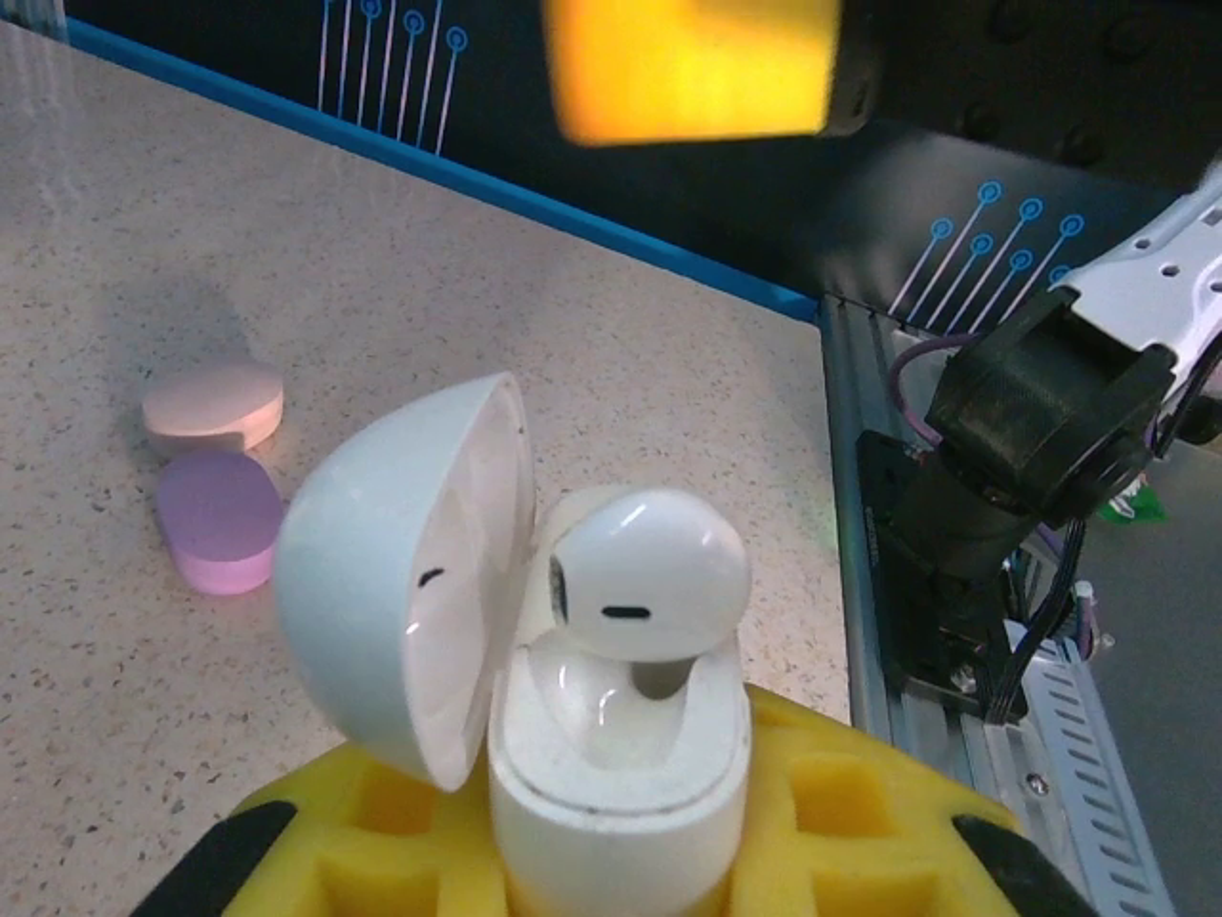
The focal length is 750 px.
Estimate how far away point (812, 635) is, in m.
0.35
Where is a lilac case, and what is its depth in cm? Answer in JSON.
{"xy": [218, 501], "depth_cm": 27.6}
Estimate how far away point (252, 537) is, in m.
0.27
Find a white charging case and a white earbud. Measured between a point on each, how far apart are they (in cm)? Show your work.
White charging case: pixel (413, 600), depth ≈ 5.1 cm
White earbud: pixel (652, 574), depth ≈ 5.7 cm
Difference across the image ≈ 1.7 cm
Depth difference = 5.7 - 5.1 = 0.6 cm
Total distance = sqrt(difference across the image^2 + depth difference^2) = sqrt(1.7^2 + 0.6^2) = 1.8 cm
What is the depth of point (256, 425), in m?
0.32
